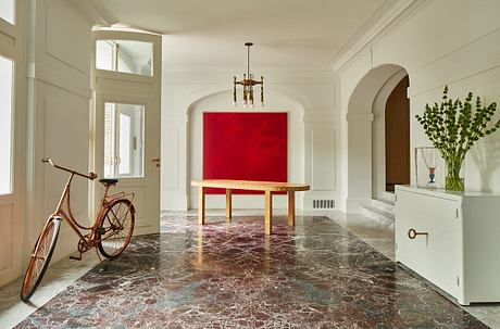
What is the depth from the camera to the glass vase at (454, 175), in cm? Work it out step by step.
Edges: (455, 163), (454, 191)
True span across the line of sight ≈ 23.9 cm
Span in pixels = √((455 − 454)² + (191 − 163)²) = 28 px
Focal length ≈ 360 px
Depth = focal length × true span ÷ span in pixels = 360 × 23.9 ÷ 28 = 307.3 cm
